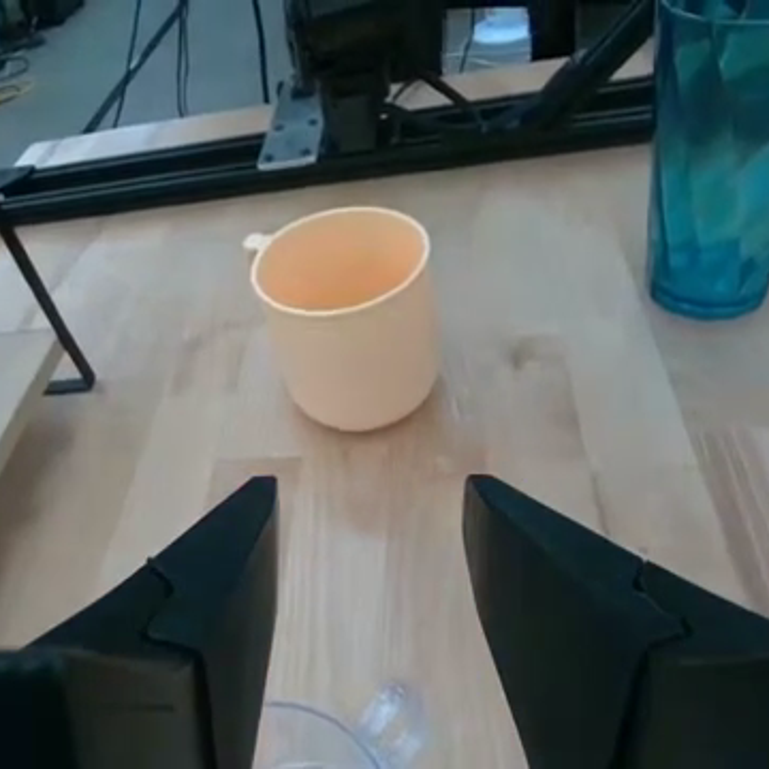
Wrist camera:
**Depth estimate for the tan handled mug @ (340, 265), please. (in cm)**
around 36.1 cm

**Verify: width of the tan handled mug @ (340, 265) > 18 cm? (Y/N)**
N

**Sanity check: how long is the tan handled mug @ (340, 265) really in cm?**
around 11.2 cm

